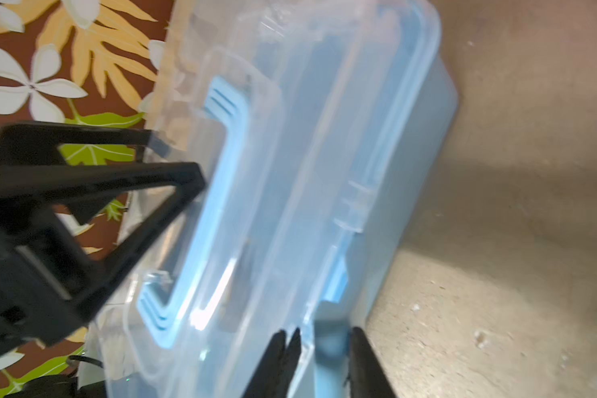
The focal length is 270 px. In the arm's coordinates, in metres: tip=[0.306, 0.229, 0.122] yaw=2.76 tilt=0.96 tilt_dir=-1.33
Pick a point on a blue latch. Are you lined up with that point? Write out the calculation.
Blue latch: at (331, 366)
Where the gripper would land if lowered straight down: (313, 347)
Error right in the picture ~ 0.006 m
Error up in the picture ~ -0.005 m
Picture right, in the arm's axes = (cos(yaw), sin(yaw)) = (cos(2.76), sin(2.76)) = (-0.928, 0.372)
Picture up, in the arm's axes = (-sin(yaw), cos(yaw)) = (-0.372, -0.928)
Move = error right * picture right + error up * picture up = 0.006 * (-0.928, 0.372) + (-0.005) * (-0.372, -0.928) = (-0.004, 0.007) m
Target = tip + move = (0.306, 0.229) + (-0.004, 0.007) = (0.302, 0.236) m
Length of the move = sqrt((-0.004)**2 + 0.007**2) = 0.008 m
Lined up (within 0.02 m)? 0.008 < 0.02, so yes
